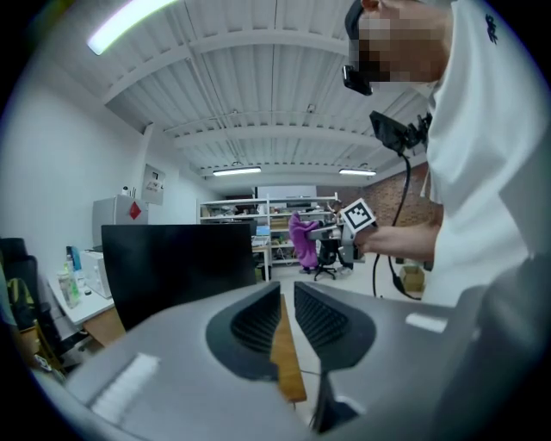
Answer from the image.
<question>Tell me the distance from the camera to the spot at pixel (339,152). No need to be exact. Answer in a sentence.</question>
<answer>In this image, the depth of the spot at pixel (339,152) is roughly 2.7m.</answer>
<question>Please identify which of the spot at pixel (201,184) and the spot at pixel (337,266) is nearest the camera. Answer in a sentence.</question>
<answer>Of the spot at pixel (201,184) and the spot at pixel (337,266), the lower depth value goes to the spot at pixel (337,266).</answer>
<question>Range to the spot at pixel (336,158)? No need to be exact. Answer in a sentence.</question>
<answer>From the lens, the spot at pixel (336,158) is about 3.0m away.</answer>
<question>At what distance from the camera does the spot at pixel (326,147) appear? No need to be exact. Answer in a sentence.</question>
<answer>The camera sees the spot at pixel (326,147) at a depth of 2.6m.</answer>
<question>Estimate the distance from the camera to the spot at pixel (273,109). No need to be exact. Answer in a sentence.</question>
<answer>Measured from the camera, the spot at pixel (273,109) is 1.5m away.</answer>
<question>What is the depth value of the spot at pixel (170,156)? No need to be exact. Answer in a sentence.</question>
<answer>Along the camera's viewing axis, the spot at pixel (170,156) is 1.8m out.</answer>
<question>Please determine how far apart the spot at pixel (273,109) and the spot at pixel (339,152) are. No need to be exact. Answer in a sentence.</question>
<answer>distance from the spot at pixel (273,109) to the spot at pixel (339,152) is roughly 1.9m</answer>
